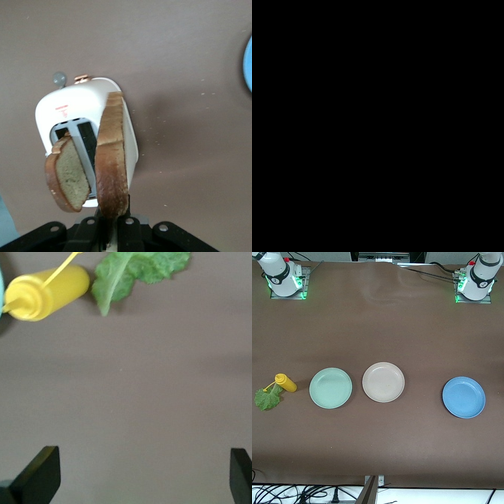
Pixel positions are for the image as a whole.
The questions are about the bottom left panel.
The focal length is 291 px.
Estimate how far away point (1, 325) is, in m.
0.458
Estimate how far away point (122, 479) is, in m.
0.568
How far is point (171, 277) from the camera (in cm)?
42.3
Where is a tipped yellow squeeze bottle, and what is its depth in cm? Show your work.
Pixel: (48, 294)
Endpoints: (40, 272), (61, 308)
Size in the image = sqrt((61 - 40)**2 + (308 - 272)**2) = 42 px
Physical size ~ 4.4 cm
Depth = focal length * physical size / size in the image = 291 * 4.4 / 42 = 30.5 cm
